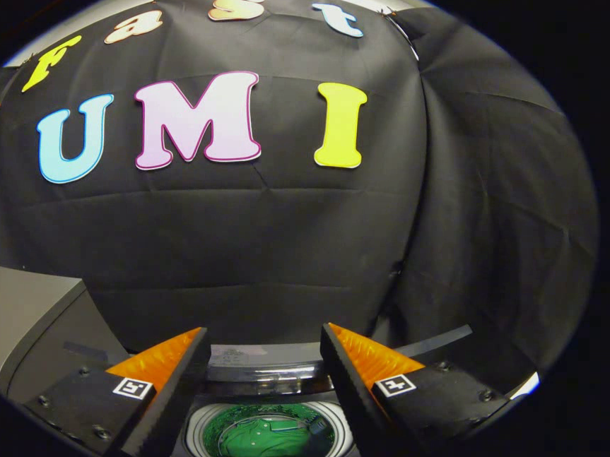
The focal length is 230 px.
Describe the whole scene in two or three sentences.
A wide-angle view shows a dark cloth backdrop with colourful cut-out letters spelling "Fast UMI". Two gripper fingers with orange parts and small square black-and-white markers reach in from the bottom. Between and below them is something green inside a pale rim, and a grey boxy object sits at the left edge.
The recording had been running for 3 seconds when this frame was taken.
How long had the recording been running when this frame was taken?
It had been running for 3 seconds.
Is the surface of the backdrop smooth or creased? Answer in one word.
Creased
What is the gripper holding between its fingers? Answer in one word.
Nothing
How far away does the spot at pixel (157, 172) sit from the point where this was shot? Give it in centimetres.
Looks like 53.8 centimetres.
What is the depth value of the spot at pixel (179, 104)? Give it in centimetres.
It's roughly 48.5 centimetres from the lens.
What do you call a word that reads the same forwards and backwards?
A word that reads the same in both directions is called a palindrome.
